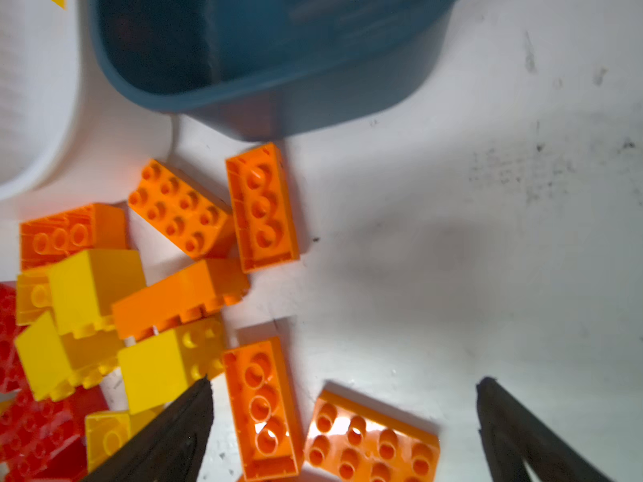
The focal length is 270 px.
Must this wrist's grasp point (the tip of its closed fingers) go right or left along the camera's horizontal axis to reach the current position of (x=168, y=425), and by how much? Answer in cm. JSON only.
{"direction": "left", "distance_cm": 5.0}

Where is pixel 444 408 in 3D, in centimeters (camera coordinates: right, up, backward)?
(6.3, -7.9, -13.3)

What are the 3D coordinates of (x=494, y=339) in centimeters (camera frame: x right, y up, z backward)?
(8.6, -4.5, -12.7)

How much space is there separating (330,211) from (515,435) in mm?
119

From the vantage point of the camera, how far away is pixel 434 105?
0.464 feet

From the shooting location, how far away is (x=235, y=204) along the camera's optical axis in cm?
16.1

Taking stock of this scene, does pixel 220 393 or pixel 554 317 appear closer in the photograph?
pixel 554 317

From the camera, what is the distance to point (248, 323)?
0.556 ft

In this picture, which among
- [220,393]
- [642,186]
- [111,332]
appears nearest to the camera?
[642,186]

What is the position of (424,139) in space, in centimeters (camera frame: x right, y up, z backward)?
(5.7, 5.2, -14.2)

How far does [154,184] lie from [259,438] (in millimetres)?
150

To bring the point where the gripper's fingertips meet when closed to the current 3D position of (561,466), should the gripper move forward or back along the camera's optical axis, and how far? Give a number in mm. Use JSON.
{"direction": "back", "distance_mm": 39}

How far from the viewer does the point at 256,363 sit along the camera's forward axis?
0.498 ft

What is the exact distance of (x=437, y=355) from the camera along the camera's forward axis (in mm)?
135

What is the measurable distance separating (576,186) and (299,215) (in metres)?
0.143

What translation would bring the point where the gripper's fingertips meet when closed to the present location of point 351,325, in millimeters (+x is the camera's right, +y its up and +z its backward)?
(8, 6, -54)

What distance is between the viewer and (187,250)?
0.523 feet

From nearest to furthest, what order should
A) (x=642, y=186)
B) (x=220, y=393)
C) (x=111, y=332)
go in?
1. (x=642, y=186)
2. (x=220, y=393)
3. (x=111, y=332)

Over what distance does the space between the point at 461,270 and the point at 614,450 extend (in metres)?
0.096

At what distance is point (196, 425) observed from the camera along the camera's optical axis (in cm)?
9.0

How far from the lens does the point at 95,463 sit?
0.168 meters

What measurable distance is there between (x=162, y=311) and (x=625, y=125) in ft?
0.800

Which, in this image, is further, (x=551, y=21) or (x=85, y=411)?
(x=85, y=411)

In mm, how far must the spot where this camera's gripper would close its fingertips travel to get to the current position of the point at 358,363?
55

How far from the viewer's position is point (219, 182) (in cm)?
18.2

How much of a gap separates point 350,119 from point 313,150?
0.028 meters

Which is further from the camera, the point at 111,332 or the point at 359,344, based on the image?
the point at 111,332
